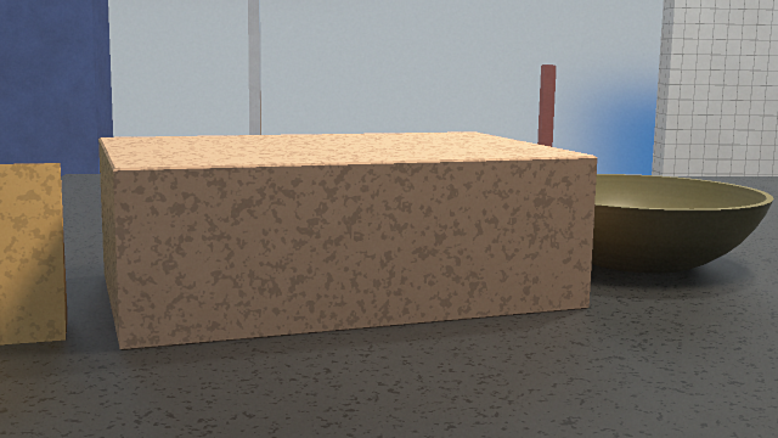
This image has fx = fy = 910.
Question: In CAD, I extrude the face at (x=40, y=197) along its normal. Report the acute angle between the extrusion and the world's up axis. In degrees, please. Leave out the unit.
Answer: 65

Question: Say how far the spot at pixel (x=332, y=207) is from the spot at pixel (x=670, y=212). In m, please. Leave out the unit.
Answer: 0.158

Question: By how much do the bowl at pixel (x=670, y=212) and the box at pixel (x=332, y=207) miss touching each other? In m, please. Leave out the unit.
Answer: 0.013

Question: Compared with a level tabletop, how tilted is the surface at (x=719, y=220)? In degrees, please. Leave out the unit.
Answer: 70

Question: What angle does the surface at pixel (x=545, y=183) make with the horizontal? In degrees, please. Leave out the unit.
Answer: 90

